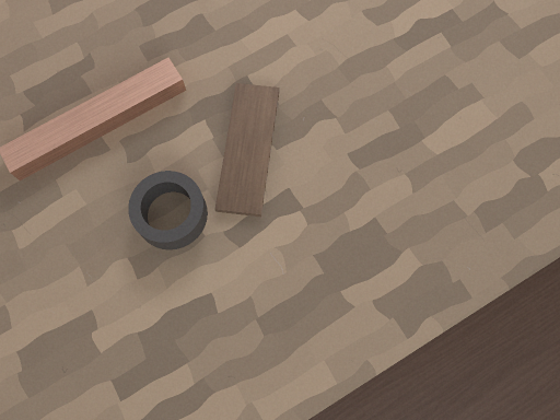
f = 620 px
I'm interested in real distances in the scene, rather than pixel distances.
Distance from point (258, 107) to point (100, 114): 11 cm
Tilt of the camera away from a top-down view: 18°
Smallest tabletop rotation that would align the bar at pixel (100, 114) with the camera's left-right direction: 31°
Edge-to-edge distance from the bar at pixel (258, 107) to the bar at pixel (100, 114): 3 cm
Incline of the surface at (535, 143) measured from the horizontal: 0°
